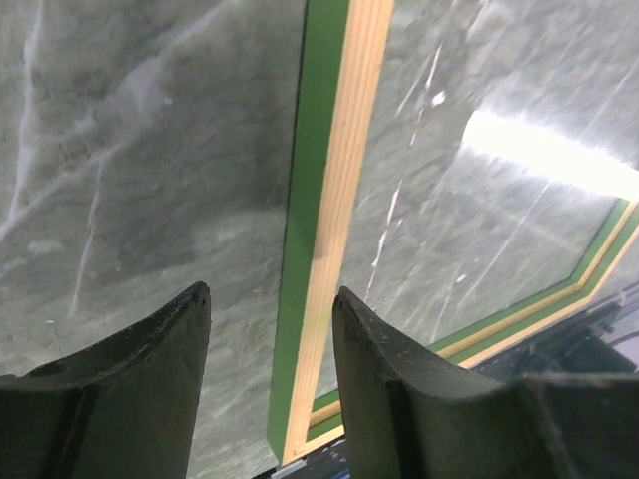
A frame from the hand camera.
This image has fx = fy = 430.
Of the spot at pixel (379, 242) and the spot at pixel (21, 414), which sits deeper in the scene? The spot at pixel (379, 242).
Estimate depth: the spot at pixel (447, 84). Roughly is fine. Spell it out. Eighteen centimetres.
How far is the spot at pixel (50, 309) away from the spot at pixel (447, 84)? Roughly is fine. Spell it out. Seventeen centimetres.
between the spot at pixel (596, 138) and the spot at pixel (621, 244) which is further from camera The spot at pixel (621, 244).
Which one is deeper in the image, the spot at pixel (258, 443) or the spot at pixel (50, 309)? The spot at pixel (258, 443).
If I drew a straight line from the spot at pixel (596, 138) to the spot at pixel (258, 443), how long would it be? Roughly is fine. Spell it out. Twenty-nine centimetres.
distance from the spot at pixel (379, 242) to the spot at pixel (21, 414)? Roughly is fine. Spell it out. Nineteen centimetres.
